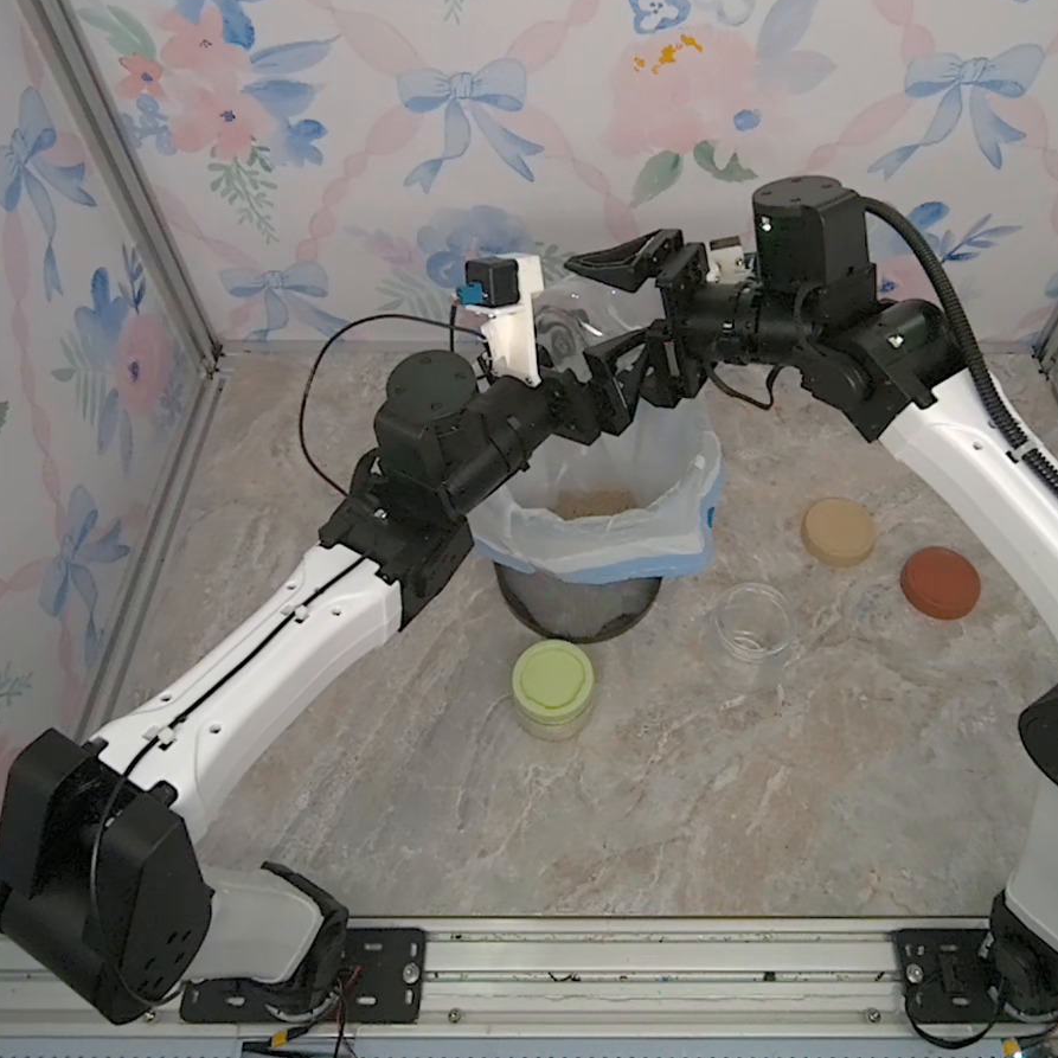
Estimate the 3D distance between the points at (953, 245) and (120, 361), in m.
1.053
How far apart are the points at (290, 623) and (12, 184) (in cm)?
62.8
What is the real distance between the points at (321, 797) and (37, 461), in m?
0.446
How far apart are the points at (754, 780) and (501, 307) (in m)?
0.545
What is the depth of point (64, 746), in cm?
43.3
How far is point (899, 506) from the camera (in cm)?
107.5
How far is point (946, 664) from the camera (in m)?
0.945
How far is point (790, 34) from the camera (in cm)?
93.6
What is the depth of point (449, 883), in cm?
80.9
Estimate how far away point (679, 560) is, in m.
0.774
